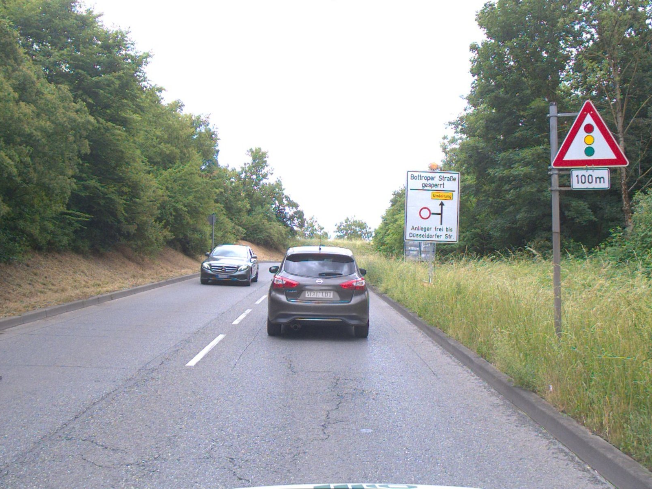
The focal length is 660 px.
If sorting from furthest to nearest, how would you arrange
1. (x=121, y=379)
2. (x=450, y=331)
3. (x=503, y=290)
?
(x=450, y=331) > (x=503, y=290) > (x=121, y=379)

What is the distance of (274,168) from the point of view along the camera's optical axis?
254 ft

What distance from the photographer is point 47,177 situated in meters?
13.8

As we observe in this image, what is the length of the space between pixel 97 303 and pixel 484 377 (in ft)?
34.8

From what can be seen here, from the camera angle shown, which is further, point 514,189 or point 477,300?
point 514,189

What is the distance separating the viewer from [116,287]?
18967 mm

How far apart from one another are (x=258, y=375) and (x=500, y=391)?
111 inches

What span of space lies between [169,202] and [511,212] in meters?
16.1

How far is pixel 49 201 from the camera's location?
14.9 meters

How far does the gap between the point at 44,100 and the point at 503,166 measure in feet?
62.6

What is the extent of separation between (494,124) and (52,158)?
19058 millimetres

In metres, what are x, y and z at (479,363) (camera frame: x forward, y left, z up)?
(8.32, -1.95, -1.43)

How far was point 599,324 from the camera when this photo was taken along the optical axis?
19.7 ft

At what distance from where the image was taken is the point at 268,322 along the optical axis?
1336 cm

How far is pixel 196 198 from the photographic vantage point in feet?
108

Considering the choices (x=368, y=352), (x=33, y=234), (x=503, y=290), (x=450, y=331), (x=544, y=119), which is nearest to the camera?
(x=503, y=290)

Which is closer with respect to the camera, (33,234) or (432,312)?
(432,312)

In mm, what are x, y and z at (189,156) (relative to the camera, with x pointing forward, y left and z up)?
(33837, 7013, 4311)

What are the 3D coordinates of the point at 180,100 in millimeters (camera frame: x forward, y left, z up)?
(34943, 7722, 7299)

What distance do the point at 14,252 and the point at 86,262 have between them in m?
5.07

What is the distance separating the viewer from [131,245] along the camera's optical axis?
81.8 feet

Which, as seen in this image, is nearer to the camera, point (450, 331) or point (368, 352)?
point (368, 352)

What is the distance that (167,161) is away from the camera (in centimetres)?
3290
